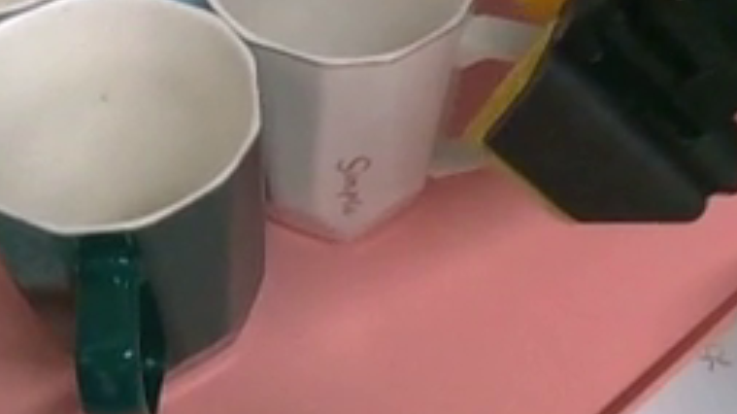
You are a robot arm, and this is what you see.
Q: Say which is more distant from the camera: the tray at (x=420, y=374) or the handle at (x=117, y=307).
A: The tray lies farther out.
